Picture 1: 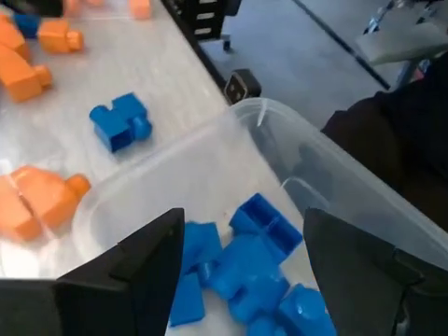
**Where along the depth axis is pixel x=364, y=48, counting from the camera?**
29.9 inches

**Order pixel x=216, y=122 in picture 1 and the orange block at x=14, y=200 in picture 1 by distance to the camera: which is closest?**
pixel x=216, y=122 in picture 1

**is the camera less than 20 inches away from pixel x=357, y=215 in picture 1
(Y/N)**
Y

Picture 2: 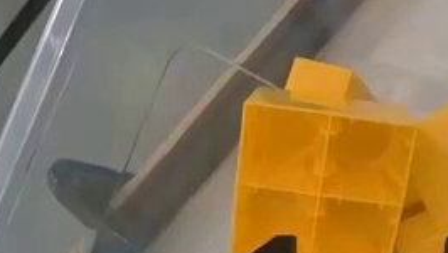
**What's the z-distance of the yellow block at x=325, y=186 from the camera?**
8.0 inches

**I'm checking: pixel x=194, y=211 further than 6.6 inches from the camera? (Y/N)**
Y

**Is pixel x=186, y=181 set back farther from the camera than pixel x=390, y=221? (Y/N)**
Y

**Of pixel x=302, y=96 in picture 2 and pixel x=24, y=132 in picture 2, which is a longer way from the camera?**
pixel x=302, y=96 in picture 2

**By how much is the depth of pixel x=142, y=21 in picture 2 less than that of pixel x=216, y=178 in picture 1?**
4.4 inches

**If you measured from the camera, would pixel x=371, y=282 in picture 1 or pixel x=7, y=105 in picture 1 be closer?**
pixel x=371, y=282 in picture 1

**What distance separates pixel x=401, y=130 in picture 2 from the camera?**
7.7 inches

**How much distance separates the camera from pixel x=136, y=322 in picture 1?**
2.4 inches

